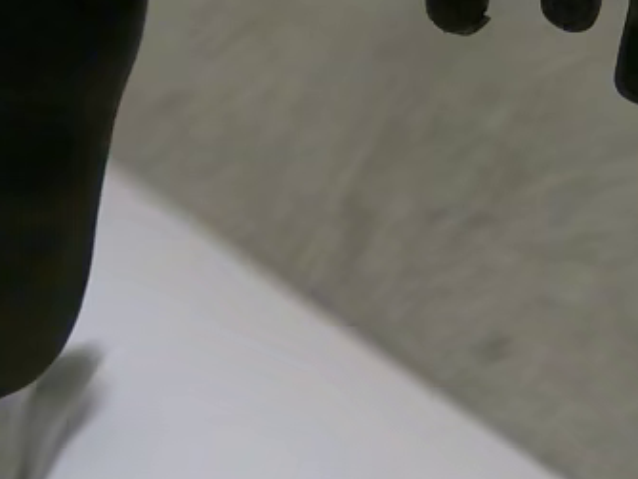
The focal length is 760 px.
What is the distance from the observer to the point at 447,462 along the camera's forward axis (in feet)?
2.011

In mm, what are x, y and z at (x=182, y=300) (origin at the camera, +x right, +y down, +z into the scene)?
(-114, 53, 663)

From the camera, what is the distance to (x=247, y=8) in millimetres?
775

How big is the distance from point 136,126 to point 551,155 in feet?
1.459

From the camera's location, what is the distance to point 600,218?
640 millimetres

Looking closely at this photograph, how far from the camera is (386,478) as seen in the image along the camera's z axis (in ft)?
1.821

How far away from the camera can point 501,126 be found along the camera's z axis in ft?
2.206

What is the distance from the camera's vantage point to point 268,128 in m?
0.779

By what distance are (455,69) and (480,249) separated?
166 mm

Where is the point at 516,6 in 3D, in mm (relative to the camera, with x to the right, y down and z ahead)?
(174, -205, 656)

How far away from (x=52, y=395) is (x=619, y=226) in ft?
1.521

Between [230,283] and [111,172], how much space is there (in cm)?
21.2

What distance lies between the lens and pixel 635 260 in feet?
2.066

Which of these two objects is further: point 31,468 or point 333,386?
point 333,386

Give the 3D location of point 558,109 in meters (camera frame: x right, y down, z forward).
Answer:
(0.211, -0.115, 0.648)

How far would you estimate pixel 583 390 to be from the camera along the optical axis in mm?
661

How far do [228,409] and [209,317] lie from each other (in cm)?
12.6

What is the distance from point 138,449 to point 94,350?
0.099 m

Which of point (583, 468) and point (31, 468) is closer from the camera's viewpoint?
point (31, 468)

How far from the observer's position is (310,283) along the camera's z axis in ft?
2.549
